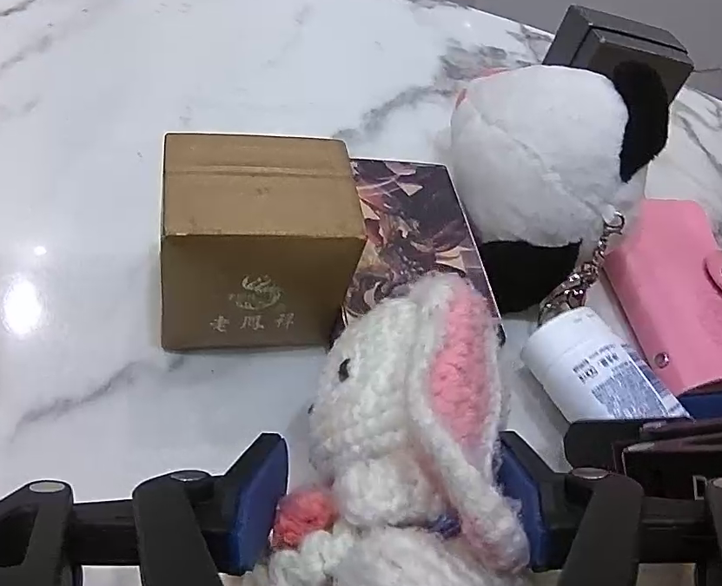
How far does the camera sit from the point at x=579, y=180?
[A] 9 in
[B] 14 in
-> A
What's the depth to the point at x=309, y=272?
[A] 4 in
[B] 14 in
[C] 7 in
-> C
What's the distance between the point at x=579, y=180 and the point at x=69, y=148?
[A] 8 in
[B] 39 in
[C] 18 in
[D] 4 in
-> A
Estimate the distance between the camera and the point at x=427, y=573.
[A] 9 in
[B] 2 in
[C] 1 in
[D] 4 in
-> D
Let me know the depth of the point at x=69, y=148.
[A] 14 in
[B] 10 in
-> B
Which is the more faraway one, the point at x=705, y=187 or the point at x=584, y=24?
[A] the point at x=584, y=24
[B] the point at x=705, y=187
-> B
